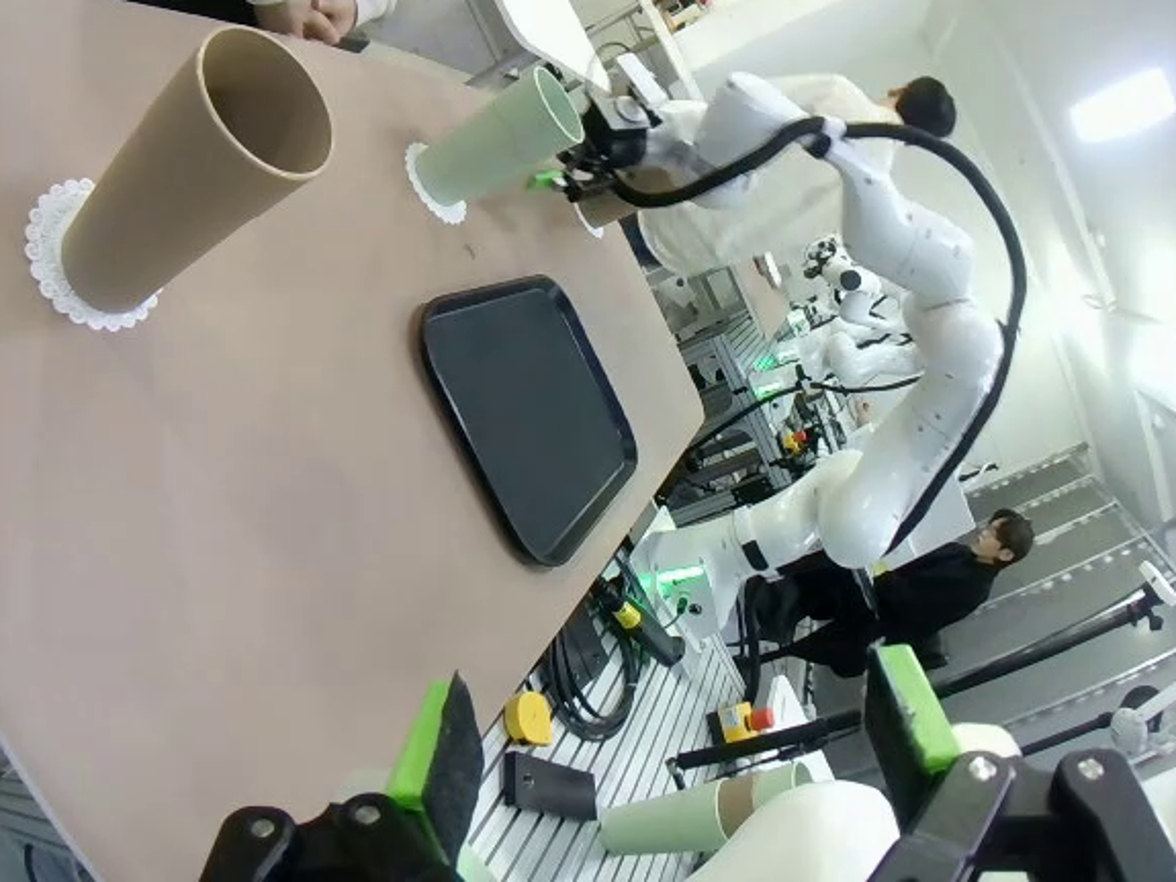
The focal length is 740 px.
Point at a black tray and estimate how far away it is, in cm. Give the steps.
Location: (516, 375)
Edge pixels: (476, 291), (590, 529)
Apparent size = sqrt((590 - 476)**2 + (529 - 291)**2) = 264 px
Physical size ~ 26.3 cm
Distance = focal length * physical size / apparent size = 740 * 26.3 / 264 = 73.7 cm
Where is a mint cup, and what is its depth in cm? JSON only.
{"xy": [530, 123], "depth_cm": 67.8}
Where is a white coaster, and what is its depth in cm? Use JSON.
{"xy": [52, 215], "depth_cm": 30.2}
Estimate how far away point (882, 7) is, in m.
3.974
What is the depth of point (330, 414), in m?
0.473
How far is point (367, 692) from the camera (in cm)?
40.8
